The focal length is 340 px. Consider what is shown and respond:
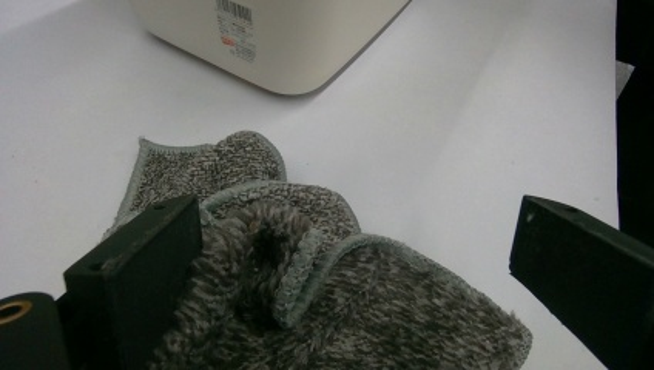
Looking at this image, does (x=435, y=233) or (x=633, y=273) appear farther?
(x=435, y=233)

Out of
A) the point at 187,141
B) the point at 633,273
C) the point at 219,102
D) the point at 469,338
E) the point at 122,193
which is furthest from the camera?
the point at 219,102

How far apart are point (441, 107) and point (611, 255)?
193 millimetres

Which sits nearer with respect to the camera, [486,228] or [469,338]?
[469,338]

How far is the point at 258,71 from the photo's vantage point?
211 millimetres

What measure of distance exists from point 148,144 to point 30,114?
0.081 meters

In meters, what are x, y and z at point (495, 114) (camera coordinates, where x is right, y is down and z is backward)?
(0.125, -0.052, -0.247)

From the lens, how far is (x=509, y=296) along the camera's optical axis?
0.168 meters

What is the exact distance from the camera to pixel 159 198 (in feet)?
0.581

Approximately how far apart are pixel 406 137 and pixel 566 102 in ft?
0.476

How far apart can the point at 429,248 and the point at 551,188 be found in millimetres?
97

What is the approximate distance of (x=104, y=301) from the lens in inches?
2.24

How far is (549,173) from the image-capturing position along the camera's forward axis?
218 millimetres

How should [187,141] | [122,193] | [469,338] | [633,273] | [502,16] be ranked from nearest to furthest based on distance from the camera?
1. [633,273]
2. [469,338]
3. [122,193]
4. [187,141]
5. [502,16]

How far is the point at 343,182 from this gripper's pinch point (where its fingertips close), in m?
0.087

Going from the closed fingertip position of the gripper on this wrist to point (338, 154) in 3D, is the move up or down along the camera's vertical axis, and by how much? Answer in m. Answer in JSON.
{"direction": "up", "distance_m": 0.027}

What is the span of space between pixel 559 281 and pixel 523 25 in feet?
1.084

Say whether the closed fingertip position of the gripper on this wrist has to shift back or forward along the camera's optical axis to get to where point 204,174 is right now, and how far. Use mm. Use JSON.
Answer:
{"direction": "forward", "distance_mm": 46}

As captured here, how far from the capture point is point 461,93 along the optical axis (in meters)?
0.257

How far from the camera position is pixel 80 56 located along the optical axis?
0.245 m

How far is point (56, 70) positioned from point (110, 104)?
5.7cm

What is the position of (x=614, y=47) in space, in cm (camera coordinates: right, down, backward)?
(27.2, -13.1, -31.5)

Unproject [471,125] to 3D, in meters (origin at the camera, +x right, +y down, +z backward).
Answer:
(0.103, -0.043, -0.238)

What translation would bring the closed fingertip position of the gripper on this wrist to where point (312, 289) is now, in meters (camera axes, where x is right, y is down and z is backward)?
(-0.015, 0.032, -0.014)

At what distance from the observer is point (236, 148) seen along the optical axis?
6.65 inches

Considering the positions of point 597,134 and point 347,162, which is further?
point 597,134

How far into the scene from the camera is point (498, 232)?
189 mm
